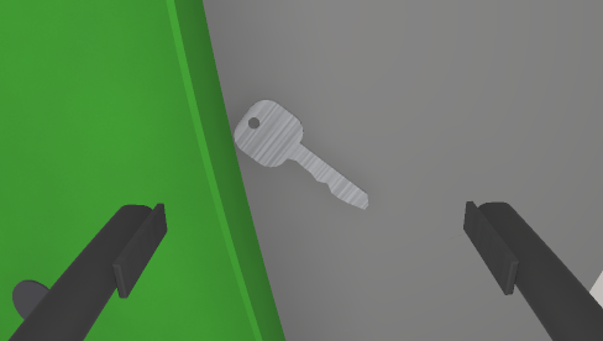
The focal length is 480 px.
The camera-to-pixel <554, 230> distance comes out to 17.8 cm.
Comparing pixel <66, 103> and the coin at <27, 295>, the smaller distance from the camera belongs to pixel <66, 103>.
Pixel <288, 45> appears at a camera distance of 15.6 cm.
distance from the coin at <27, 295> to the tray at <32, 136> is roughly 7.3 cm
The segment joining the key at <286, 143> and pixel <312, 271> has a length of 5.3 cm.
